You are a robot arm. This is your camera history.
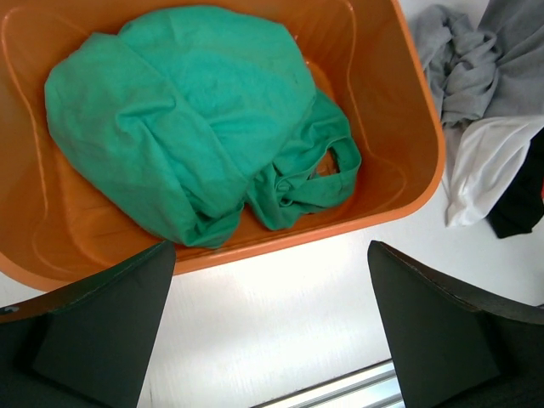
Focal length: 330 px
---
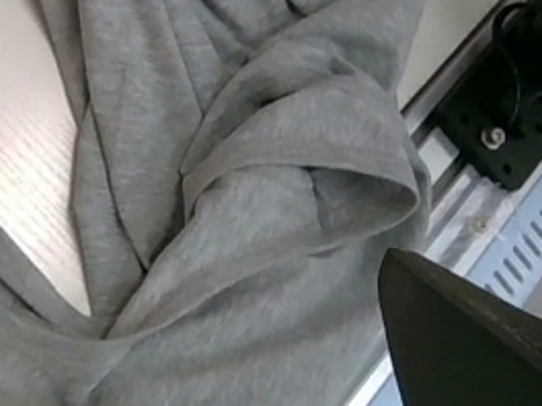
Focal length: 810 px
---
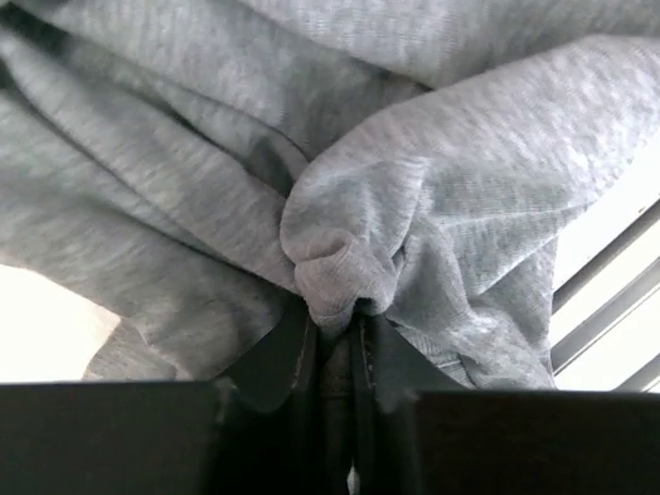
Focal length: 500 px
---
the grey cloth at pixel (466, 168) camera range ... 11 centimetres
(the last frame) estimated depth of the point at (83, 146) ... 12 centimetres
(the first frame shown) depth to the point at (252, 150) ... 35 centimetres
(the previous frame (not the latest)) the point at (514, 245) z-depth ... 51 centimetres
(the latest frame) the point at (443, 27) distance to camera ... 12 centimetres
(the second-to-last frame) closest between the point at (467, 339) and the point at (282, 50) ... the point at (467, 339)
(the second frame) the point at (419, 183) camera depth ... 44 centimetres
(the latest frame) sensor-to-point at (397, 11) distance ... 11 centimetres
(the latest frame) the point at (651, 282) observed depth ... 15 centimetres
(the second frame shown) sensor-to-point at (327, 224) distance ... 42 centimetres
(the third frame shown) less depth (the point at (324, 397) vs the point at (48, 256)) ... the point at (324, 397)
